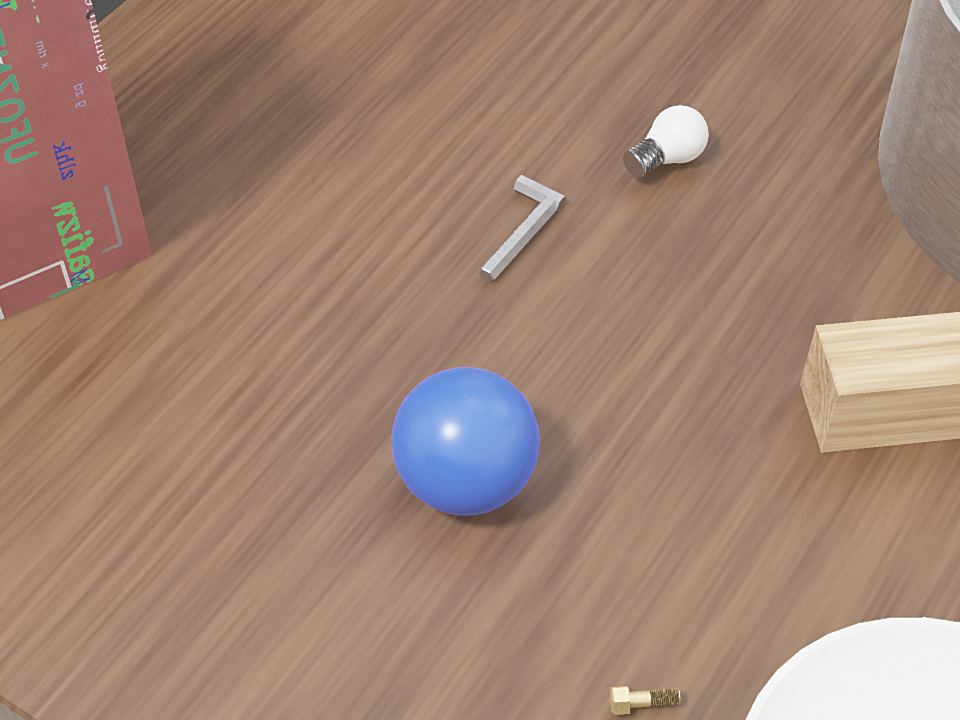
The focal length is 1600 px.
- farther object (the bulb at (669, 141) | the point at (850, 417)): bulb at (669, 141)
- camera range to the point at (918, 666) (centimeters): 57.0
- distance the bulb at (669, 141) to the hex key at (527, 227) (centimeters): 7.8
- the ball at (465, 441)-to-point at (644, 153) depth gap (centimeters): 13.7
